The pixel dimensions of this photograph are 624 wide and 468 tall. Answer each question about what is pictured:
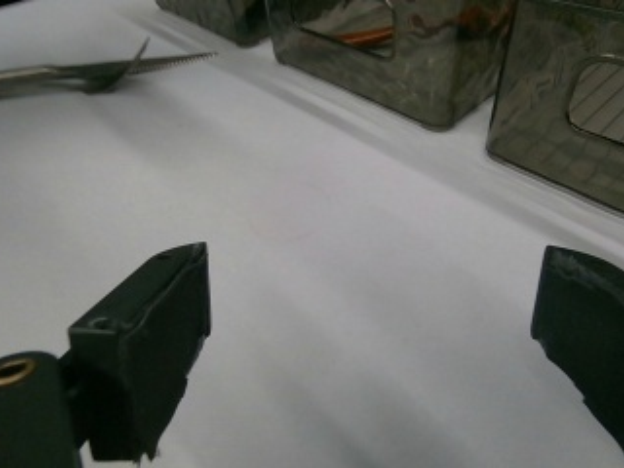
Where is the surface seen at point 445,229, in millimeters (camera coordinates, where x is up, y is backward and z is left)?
(2, -181, -58)

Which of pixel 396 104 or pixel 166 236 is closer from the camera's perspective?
pixel 166 236

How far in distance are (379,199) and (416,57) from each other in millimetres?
76

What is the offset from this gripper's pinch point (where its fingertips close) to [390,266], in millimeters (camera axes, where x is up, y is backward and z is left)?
(-7, -59, -19)

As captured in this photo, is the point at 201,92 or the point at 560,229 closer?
the point at 560,229

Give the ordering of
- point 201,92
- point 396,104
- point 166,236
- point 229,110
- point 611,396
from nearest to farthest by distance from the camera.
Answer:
point 611,396
point 166,236
point 396,104
point 229,110
point 201,92

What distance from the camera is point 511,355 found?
0.139 meters

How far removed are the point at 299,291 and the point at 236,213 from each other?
0.187 ft

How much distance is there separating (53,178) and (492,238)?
0.232 m

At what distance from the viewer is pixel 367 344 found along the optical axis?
149 mm

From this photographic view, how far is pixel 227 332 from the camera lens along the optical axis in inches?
6.29

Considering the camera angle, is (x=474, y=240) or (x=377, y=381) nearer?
(x=377, y=381)

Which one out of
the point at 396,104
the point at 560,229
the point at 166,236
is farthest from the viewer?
the point at 396,104

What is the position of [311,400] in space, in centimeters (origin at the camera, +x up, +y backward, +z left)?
(-5.4, -13.8, 0.0)

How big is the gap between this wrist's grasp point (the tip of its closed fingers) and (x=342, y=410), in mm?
55

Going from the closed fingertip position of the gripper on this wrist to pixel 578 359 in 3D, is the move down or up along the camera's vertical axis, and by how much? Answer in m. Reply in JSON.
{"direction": "down", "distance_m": 0.017}

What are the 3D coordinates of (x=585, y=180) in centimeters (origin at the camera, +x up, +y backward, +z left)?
(2.3, -17.6, -11.7)

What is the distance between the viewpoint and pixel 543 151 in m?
0.185

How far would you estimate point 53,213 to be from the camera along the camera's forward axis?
8.68 inches

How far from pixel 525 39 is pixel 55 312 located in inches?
8.66

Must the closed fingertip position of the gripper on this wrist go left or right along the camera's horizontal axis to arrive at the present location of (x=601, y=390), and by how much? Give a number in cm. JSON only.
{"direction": "right", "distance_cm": 3.7}

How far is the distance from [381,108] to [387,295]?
13.3 cm

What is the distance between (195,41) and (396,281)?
28.5 centimetres

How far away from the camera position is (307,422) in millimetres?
133

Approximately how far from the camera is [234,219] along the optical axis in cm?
20.1

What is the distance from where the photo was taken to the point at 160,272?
80 mm

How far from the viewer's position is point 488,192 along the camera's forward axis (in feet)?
0.631
